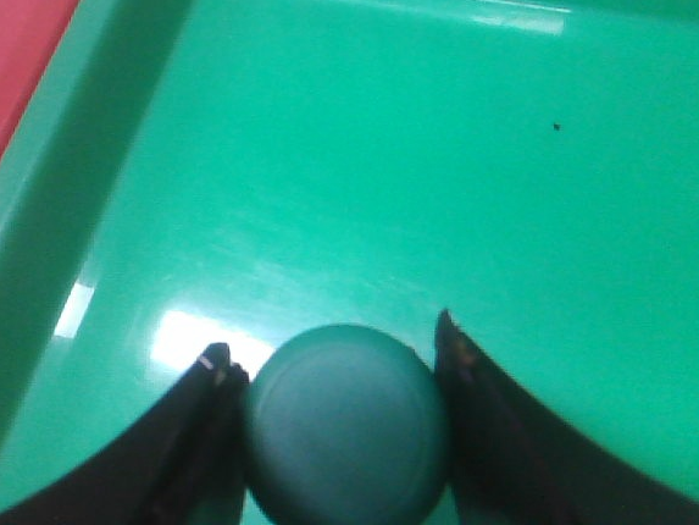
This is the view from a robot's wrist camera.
1. How distant is the green cap from the gripper fingertips? A rough figure will do.
26 millimetres
